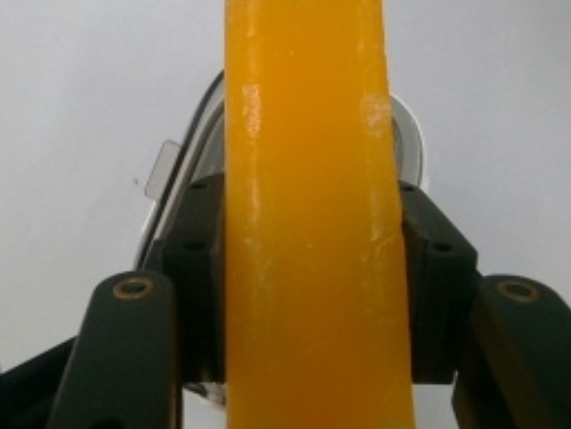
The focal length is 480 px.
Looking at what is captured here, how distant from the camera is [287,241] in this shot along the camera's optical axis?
0.280ft

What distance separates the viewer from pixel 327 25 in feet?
0.312

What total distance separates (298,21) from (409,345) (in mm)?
64

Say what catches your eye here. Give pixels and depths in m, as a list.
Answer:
- sponge (312, 236): 0.086 m

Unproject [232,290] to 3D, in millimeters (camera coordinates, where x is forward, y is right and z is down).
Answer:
(84, -9, 13)

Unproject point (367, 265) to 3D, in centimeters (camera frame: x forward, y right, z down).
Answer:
(8.5, 1.4, 0.9)

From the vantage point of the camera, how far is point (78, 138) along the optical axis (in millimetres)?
221

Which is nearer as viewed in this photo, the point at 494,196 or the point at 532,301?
the point at 532,301

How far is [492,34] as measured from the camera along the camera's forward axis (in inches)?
9.80

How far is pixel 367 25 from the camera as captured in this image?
0.096 m

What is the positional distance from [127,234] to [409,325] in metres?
0.158

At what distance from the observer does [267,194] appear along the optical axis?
0.087 meters

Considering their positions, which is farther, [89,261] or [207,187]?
[89,261]

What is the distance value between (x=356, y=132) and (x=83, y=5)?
0.206 m

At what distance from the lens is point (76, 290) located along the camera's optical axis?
0.673ft

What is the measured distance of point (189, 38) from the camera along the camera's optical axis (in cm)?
23.7

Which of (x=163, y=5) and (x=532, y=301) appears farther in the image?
(x=163, y=5)

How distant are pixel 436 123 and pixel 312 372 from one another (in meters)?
0.182
